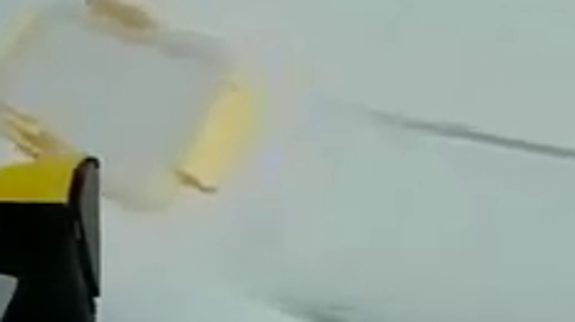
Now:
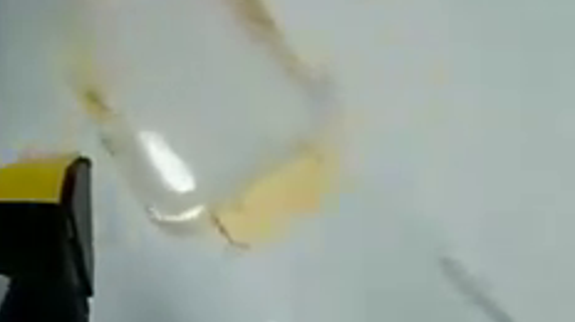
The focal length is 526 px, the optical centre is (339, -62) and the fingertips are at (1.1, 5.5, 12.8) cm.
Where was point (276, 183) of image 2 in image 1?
[216, 123]
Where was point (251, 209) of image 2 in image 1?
[207, 152]
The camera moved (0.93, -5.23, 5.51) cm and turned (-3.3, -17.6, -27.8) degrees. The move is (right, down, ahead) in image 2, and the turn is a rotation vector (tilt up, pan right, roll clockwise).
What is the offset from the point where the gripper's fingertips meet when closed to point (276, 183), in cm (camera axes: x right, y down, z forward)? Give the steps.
Same point in image 1: (216, 123)
Lens distortion: too large to triangulate
Estimated depth ≈ 22.0 cm
Right of the camera ≈ -2.9 cm
Down from the camera ≈ 11.2 cm
Offset = (right, down, depth) - fingertips = (-2.9, 11.2, 22.0) - (1.1, 5.5, 12.8) = (-4.0, 5.7, 9.2) cm
Between the fingers? no
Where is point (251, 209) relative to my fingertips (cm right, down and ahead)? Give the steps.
Same point in image 1: (207, 152)
Lens distortion: too large to triangulate
Estimated depth ≈ 20.8 cm
Right of the camera ≈ -3.9 cm
Down from the camera ≈ 12.0 cm
Offset = (right, down, depth) - fingertips = (-3.9, 12.0, 20.8) - (1.1, 5.5, 12.8) = (-5.0, 6.5, 8.0) cm
Between the fingers? no
